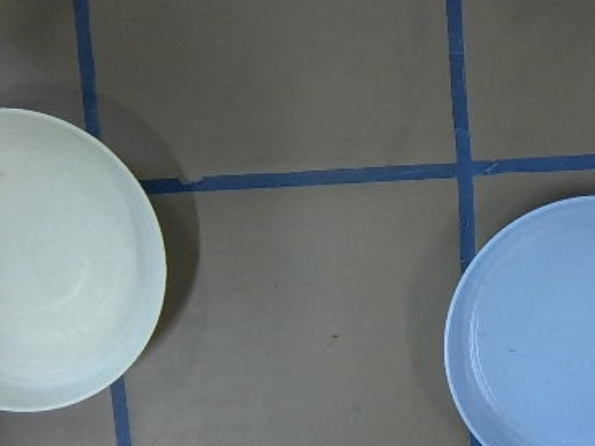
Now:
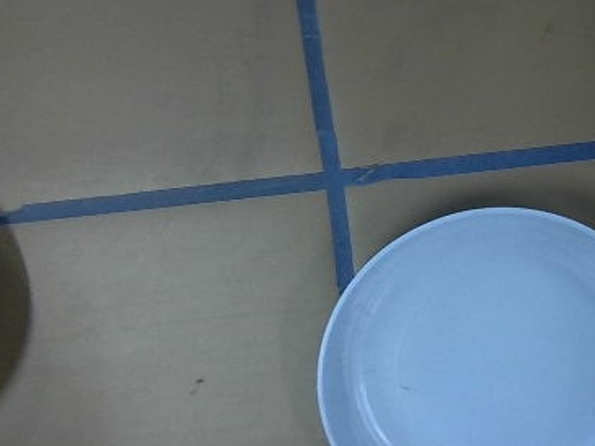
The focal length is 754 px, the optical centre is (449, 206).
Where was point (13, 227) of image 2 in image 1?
[194, 195]
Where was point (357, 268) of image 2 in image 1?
[480, 244]
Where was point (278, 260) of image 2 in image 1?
[412, 235]
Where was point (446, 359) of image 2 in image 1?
[547, 327]
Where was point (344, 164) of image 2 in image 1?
[474, 157]
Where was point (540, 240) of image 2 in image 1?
out of view
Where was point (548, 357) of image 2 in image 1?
out of view
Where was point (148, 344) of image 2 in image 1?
[295, 302]
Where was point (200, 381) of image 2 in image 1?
[335, 337]
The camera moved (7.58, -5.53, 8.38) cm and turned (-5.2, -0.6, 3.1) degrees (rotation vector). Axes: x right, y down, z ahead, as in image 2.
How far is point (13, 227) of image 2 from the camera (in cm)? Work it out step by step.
Same point in image 1: (194, 195)
Lens distortion: small
With the camera's turn undone = (194, 195) rotated by (5.2, 0.6, -3.1) degrees = (200, 140)
Disparity in x = 200 - 13 = 187 px
Pixels from centre = 200 - 449 = -249 px
Depth = (focal length * move right - pixels from centre * move ahead) / disparity = (754 * 7.58 - (-249) * 8.38) / 187 = (5715.32 - (-2086.62)) / 187 = 7801.94 / 187 = 41.7 cm
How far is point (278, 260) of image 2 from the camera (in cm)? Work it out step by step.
Same point in image 1: (412, 235)
Lens distortion: small
With the camera's turn undone = (412, 235) rotated by (5.2, 0.6, -3.1) degrees = (420, 168)
Disparity in x = 420 - 278 = 142 px
Pixels from centre = 420 - 449 = -29 px
Depth = (focal length * move right - pixels from centre * move ahead) / disparity = (754 * 7.58 - (-29) * 8.38) / 142 = (5715.32 - (-243.02)) / 142 = 5958.34 / 142 = 42.0 cm
